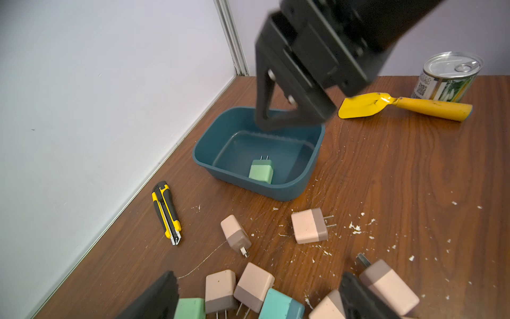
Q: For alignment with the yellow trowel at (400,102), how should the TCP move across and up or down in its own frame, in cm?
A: The sideways and vertical offset from the gripper's axis to the yellow trowel at (400,102) is 27.5cm to the right and 4.8cm up.
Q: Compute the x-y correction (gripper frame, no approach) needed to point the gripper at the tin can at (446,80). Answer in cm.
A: In the gripper's frame, pointing the fingers straight at the tin can at (446,80) calls for a shift of 31.6cm to the right and 8.4cm up.
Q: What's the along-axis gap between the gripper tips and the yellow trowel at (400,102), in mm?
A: The along-axis distance from the fingertips to the yellow trowel at (400,102) works out to 296mm.
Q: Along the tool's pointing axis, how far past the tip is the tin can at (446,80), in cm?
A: Along where the gripper points, the separation between its tips and the tin can at (446,80) is 26.5cm.
